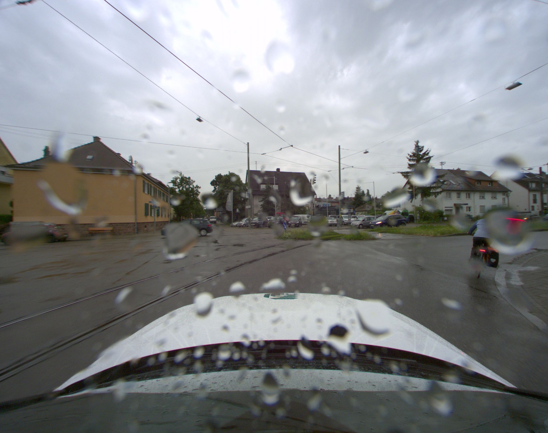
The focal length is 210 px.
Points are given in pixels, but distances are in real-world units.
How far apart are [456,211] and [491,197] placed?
11309 mm

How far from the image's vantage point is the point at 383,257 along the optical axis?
24.2 ft

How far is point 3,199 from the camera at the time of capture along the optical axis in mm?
27414

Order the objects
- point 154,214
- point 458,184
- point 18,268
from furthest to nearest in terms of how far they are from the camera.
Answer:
point 458,184
point 154,214
point 18,268

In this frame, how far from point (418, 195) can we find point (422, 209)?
9.53ft

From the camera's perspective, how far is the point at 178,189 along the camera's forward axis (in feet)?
161

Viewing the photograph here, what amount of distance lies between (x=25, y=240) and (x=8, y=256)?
1065cm

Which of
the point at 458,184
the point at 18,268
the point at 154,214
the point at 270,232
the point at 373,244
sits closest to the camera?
the point at 18,268

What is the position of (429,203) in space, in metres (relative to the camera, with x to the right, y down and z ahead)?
(32.17, -2.45, 43.61)

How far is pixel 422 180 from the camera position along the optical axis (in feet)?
120

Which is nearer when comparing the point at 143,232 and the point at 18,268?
the point at 18,268

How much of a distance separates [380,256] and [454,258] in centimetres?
249

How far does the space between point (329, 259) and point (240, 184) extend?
3878cm

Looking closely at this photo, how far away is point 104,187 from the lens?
71.6 ft

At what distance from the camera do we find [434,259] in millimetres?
6938

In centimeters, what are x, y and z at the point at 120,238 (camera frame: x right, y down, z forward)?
(-1524, 220, 1983)

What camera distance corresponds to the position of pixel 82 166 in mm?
21308

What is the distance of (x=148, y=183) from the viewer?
26372 millimetres

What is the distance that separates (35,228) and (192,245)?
15.9 meters

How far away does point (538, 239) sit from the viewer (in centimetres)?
1190

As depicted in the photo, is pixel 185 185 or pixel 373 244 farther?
pixel 185 185

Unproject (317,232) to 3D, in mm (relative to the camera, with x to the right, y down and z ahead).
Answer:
(3145, 1314, 16122)

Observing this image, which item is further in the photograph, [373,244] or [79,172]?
[79,172]
